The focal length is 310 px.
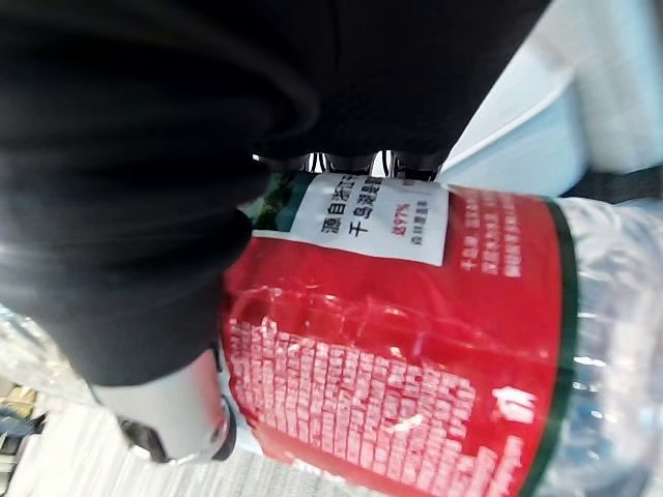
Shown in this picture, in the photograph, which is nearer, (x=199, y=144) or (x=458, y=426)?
(x=199, y=144)

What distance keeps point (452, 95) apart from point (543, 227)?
42mm

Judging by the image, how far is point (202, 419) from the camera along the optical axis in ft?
0.255

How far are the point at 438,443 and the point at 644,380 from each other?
4.4cm

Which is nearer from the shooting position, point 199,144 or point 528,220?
point 199,144

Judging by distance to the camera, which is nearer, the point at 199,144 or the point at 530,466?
the point at 199,144

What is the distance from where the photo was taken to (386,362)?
0.071 metres

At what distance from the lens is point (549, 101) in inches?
9.68

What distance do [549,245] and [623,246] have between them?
16 millimetres

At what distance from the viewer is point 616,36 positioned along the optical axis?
8.35 inches

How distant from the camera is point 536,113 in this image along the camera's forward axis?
0.253m

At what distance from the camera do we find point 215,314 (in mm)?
71

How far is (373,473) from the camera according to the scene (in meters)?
0.084

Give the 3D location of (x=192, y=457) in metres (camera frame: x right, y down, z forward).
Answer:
(-0.034, 0.052, 0.082)

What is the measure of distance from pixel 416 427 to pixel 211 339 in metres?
0.052

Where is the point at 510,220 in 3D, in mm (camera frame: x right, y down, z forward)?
(48, -11, 80)

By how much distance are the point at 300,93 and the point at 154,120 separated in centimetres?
2.5

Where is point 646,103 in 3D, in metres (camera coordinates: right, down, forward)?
(0.269, -0.131, 0.251)

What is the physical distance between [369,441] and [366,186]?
0.065m

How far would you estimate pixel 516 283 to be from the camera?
2.83 inches

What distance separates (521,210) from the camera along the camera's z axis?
8.2 cm
